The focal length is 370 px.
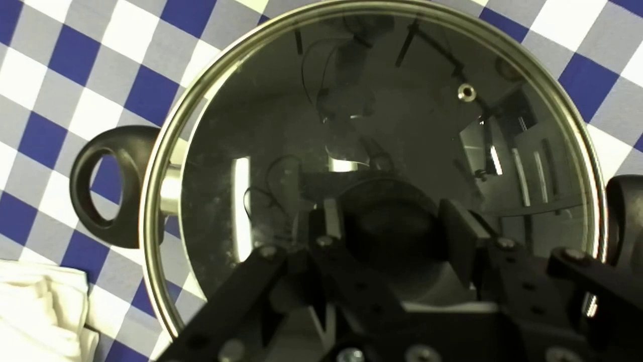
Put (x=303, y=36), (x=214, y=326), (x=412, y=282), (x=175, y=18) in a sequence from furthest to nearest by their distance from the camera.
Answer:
(x=175, y=18) > (x=303, y=36) > (x=412, y=282) > (x=214, y=326)

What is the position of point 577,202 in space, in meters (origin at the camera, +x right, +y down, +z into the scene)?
(0.141, 0.011, 0.204)

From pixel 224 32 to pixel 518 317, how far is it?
1.010 ft

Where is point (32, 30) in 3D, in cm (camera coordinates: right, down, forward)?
(-26.0, -13.7, 33.2)

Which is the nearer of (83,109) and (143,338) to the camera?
(83,109)

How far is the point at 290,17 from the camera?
0.200 meters

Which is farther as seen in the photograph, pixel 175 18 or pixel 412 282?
pixel 175 18

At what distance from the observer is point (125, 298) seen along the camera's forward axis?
1.186 ft

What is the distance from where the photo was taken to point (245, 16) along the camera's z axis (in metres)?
0.312

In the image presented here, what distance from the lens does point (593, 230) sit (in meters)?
0.201

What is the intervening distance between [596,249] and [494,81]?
0.106 m

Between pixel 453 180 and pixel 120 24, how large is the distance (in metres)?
0.309

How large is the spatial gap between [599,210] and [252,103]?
7.81 inches

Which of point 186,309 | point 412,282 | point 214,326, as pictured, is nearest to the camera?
point 214,326

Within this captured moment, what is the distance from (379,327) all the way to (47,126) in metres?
0.384

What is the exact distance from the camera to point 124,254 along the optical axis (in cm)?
35.5

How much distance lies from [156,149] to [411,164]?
5.57 inches

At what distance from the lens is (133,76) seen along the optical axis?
32.8cm

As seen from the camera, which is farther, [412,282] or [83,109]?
[83,109]

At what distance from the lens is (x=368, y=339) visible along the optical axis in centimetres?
8.1

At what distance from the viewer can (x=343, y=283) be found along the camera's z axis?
97 millimetres

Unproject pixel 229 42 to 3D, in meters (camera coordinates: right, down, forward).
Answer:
(-0.080, -0.120, 0.316)

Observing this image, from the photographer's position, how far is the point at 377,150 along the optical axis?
0.666ft
